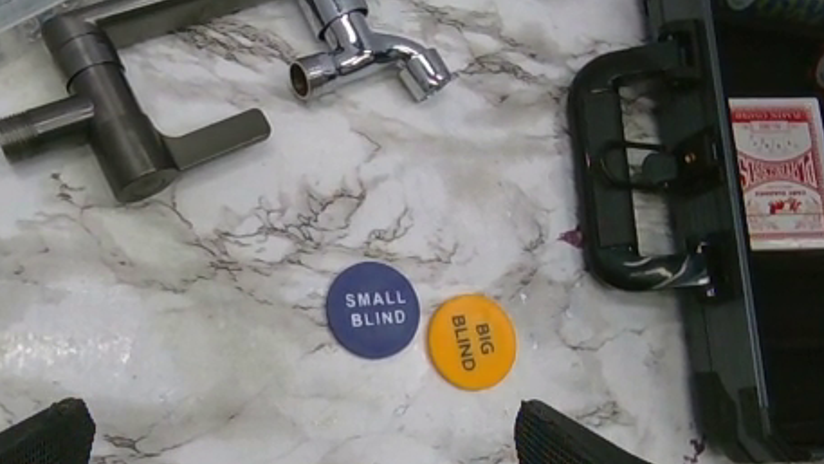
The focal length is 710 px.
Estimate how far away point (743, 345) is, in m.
0.354
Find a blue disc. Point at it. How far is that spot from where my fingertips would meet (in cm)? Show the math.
Where the fingertips would meet: pixel (302, 416), depth ~ 14.9 cm
Blue disc: pixel (374, 304), depth ~ 34.7 cm
Ahead = object depth - fingertip depth = 34.7 - 14.9 = 19.8 cm
Right of the fingertips ~ 2.6 cm
Down from the fingertips ~ -3.0 cm
Total distance = sqrt(ahead**2 + right**2 + down**2) = sqrt(19.8**2 + 2.6**2 + (-3.0)**2) = 20.2 cm
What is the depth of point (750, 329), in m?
0.351
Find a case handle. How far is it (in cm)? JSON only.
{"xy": [613, 259], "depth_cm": 37.3}
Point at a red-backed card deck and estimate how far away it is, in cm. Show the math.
Position in the image: (779, 132)
Opposite edges: (774, 100), (798, 248)
Span in pixels = sqrt((798 - 774)**2 + (248 - 100)**2) = 150 px
Physical span ~ 9.0 cm
Distance from the camera = focal length * physical span / span in pixels = 710 * 9.0 / 150 = 42.6 cm
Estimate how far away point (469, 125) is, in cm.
38.4
